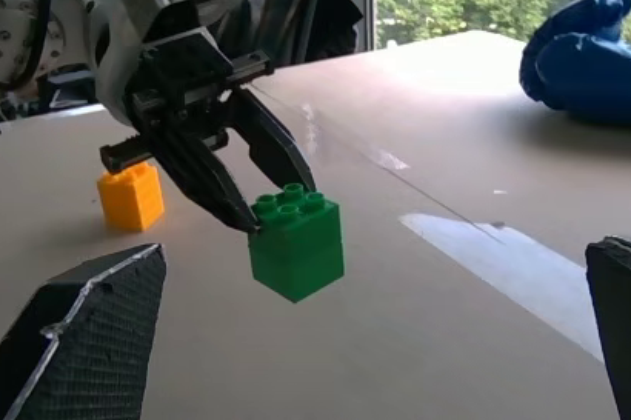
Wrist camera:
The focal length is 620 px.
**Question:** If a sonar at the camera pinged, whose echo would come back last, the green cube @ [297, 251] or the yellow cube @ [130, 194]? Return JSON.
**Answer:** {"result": "the yellow cube"}

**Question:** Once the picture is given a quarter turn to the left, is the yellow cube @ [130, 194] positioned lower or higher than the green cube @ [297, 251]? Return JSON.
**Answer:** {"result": "lower"}

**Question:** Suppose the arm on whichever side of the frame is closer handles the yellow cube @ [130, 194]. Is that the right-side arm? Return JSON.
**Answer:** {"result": "no"}

